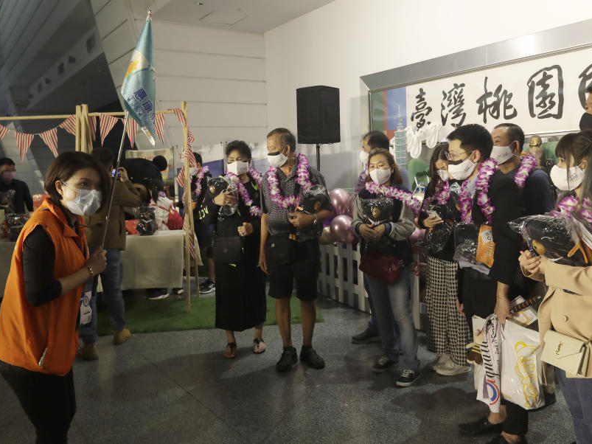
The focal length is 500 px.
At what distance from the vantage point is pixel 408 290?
122 inches

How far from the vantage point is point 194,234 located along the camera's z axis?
5635 mm

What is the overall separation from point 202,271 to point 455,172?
498 centimetres

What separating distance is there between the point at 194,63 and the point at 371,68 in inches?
105

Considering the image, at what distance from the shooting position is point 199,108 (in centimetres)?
712

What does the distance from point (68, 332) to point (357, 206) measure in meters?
1.91

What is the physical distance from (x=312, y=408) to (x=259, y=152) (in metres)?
4.30

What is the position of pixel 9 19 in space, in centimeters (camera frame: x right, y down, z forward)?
(-502, -354, 893)

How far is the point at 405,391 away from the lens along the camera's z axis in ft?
9.84

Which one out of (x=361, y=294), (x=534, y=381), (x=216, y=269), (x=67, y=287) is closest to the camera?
(x=67, y=287)

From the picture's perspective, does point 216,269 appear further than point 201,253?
No

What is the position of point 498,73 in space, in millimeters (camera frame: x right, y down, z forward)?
(1730, -1272, 4238)

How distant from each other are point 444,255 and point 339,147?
3.56 m

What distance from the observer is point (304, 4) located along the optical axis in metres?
6.12

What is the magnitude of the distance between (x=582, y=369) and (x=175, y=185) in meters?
6.09

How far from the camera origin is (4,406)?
3076 mm

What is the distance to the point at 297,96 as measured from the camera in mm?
5412

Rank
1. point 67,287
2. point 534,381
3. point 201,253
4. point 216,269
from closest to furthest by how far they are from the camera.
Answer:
point 67,287 < point 534,381 < point 216,269 < point 201,253

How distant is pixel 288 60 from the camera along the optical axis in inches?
274

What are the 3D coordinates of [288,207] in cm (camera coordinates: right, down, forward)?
(-5, -9, 325)

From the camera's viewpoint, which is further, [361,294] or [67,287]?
[361,294]

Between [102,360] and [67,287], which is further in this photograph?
[102,360]

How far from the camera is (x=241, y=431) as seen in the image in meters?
2.63
